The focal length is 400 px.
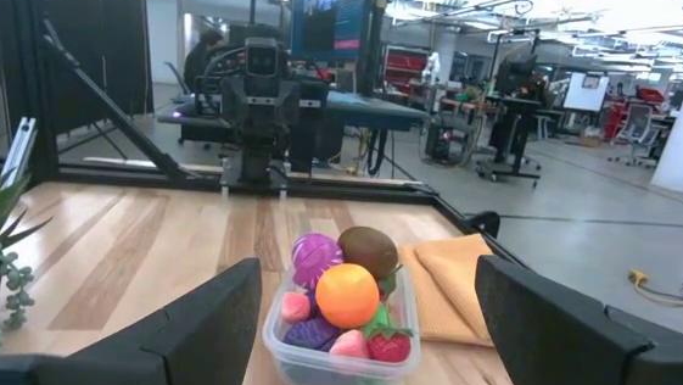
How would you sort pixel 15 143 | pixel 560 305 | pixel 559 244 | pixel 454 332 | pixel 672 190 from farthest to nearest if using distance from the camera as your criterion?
1. pixel 672 190
2. pixel 559 244
3. pixel 15 143
4. pixel 454 332
5. pixel 560 305

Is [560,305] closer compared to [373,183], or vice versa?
[560,305]

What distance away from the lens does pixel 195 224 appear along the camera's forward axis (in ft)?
1.932

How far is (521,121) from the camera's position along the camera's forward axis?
4675 mm

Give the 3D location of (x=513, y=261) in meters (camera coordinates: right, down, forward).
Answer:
(0.244, 0.098, 0.563)

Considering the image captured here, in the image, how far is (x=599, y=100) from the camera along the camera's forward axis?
18.135ft

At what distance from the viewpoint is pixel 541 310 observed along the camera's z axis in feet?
0.256

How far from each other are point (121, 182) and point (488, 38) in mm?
5582

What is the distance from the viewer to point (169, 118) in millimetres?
1062

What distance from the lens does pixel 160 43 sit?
465.5 cm

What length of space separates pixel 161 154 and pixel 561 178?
5.463 metres

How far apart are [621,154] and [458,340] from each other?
6834 millimetres

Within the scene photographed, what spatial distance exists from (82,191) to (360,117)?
2.544 feet

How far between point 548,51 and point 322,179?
18.855 feet

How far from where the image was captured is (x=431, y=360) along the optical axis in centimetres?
36.7

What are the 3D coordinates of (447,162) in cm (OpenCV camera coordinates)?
(139.5, -39.1, 527.4)

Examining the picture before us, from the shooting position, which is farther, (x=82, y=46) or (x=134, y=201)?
(x=82, y=46)

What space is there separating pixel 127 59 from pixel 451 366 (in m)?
4.808

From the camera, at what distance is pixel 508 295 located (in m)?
0.090

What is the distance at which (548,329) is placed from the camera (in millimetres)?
76

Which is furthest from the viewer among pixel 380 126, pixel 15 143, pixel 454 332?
pixel 380 126

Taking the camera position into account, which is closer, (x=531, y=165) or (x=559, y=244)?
(x=559, y=244)

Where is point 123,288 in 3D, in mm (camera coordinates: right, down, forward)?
(-231, 101, 409)
